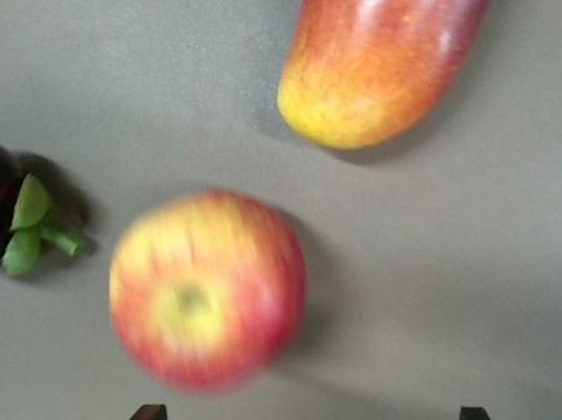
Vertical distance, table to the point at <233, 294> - 63 mm
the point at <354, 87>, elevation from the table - 48 mm
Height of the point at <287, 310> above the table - 53 mm
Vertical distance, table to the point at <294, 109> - 38 mm
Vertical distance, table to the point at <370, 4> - 53 mm
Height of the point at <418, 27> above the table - 50 mm
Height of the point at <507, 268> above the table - 0 mm
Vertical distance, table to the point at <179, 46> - 0 mm
